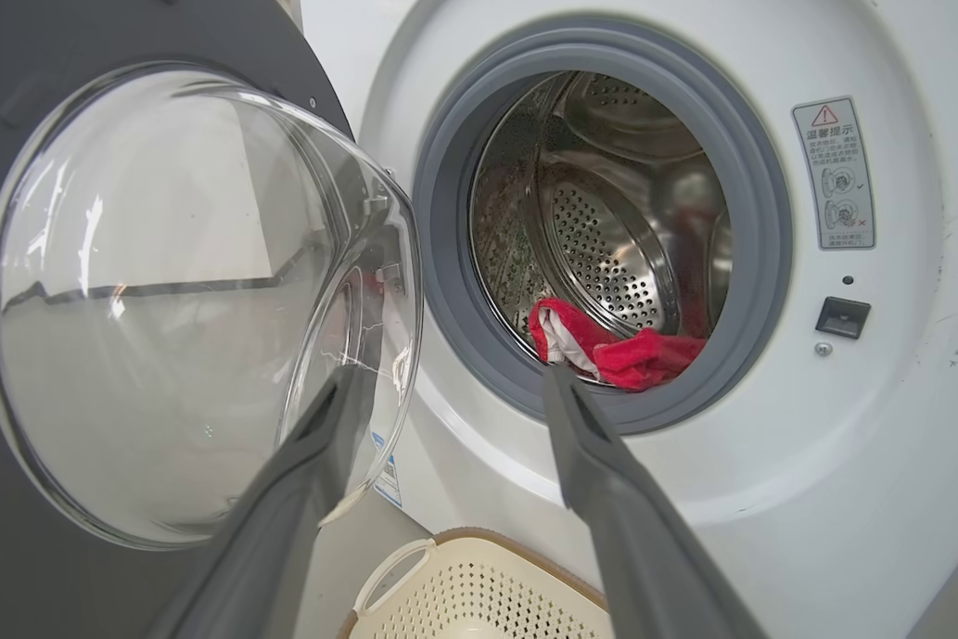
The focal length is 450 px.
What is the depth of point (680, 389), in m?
0.349
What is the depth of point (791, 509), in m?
0.305
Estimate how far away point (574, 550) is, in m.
0.475
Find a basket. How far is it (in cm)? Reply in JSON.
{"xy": [486, 591], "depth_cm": 56.6}
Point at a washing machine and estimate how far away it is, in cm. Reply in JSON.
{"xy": [774, 113], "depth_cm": 25.3}
